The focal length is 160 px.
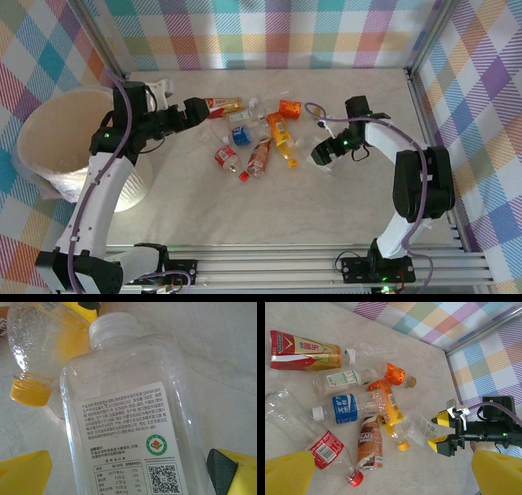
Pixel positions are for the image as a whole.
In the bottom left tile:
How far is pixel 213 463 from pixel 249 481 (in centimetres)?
2.4

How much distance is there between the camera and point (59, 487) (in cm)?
16.7

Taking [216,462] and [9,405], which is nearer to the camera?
[216,462]

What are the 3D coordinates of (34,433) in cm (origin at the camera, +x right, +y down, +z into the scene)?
(-10.3, 3.8, 17.6)

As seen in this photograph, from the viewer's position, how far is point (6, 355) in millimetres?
187

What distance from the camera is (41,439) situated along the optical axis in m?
0.174

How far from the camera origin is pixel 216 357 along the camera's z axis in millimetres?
133

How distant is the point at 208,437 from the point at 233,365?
0.207 feet

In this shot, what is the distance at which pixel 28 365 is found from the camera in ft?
0.438

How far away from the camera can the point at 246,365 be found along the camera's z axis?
128 mm

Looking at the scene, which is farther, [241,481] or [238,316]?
[238,316]

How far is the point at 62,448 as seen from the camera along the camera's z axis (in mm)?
167

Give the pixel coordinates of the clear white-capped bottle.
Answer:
(128,434)

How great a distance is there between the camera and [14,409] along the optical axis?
7.20 inches

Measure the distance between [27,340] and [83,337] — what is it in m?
0.045

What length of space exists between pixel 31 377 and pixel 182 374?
13.2cm

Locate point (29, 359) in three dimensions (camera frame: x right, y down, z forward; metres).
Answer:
(-0.082, -0.034, 0.132)

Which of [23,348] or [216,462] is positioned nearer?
[216,462]
